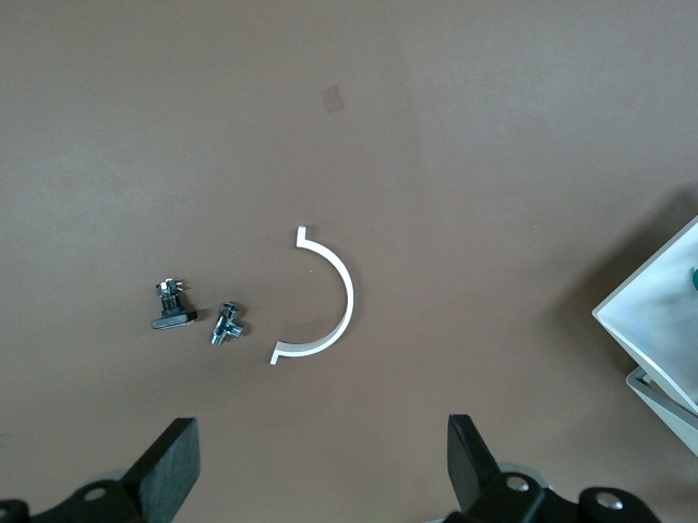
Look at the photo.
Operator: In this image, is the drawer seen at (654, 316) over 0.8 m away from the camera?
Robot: No
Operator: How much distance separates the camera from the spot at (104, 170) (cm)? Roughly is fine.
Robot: ~55 cm
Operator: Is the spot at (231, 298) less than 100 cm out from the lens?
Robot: Yes
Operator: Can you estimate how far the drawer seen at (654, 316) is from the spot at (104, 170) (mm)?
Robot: ~749 mm
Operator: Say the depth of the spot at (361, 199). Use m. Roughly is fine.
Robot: ~0.56 m
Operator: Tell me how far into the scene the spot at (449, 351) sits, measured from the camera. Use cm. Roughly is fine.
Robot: ~60 cm
